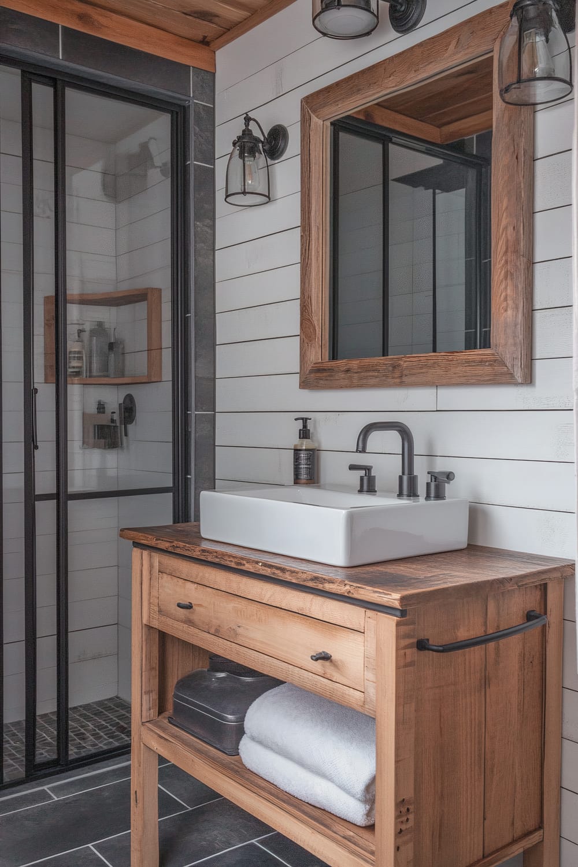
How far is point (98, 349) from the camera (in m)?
2.324
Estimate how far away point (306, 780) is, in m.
1.372
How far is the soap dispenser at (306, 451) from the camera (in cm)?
199.5
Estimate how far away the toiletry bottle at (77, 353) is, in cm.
228.3
